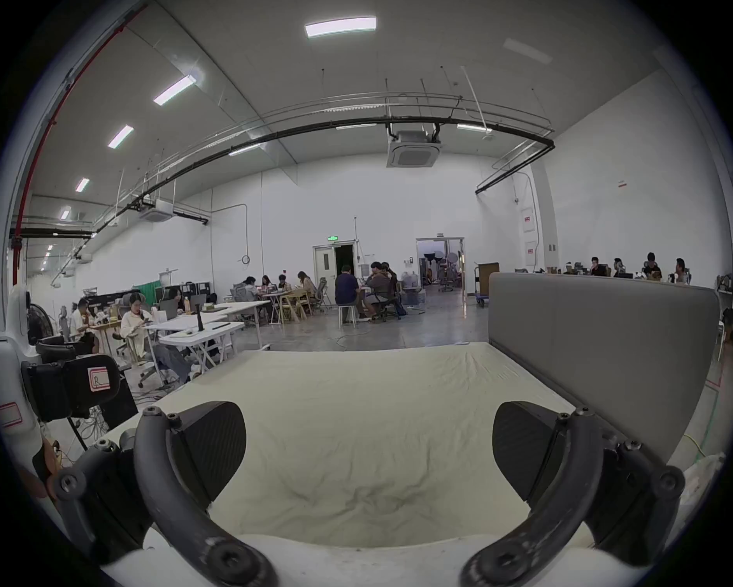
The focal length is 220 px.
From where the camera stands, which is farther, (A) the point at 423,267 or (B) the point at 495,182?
(A) the point at 423,267

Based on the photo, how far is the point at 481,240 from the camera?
6.915 meters

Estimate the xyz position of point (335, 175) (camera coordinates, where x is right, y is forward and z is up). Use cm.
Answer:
(-107.1, 698.4, 411.2)

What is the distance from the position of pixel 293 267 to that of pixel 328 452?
730.9 cm

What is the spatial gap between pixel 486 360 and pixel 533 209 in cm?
753.9

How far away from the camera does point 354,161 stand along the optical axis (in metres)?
6.889

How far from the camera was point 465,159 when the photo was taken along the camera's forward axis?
21.611 ft

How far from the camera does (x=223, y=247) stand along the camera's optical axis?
7.422 meters

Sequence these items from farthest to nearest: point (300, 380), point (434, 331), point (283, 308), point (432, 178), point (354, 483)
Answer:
point (432, 178)
point (283, 308)
point (434, 331)
point (300, 380)
point (354, 483)

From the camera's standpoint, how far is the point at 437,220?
6.973 metres

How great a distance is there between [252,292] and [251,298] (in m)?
0.166

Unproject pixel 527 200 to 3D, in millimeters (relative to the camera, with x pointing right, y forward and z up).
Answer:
(5658, 5985, 3278)

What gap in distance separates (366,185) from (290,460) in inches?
302.85

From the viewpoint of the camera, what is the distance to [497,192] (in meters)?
6.651

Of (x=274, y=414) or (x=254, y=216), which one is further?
(x=254, y=216)

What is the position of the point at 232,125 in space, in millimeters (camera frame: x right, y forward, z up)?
(-3252, 3689, 4087)

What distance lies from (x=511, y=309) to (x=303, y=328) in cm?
404.4

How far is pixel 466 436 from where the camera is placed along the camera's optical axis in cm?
59.7

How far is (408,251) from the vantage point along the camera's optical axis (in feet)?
23.376

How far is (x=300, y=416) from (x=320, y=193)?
7.550 m

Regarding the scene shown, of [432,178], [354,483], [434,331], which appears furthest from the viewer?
[432,178]

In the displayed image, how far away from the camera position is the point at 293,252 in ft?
23.971

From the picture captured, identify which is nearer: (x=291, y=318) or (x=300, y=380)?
(x=300, y=380)
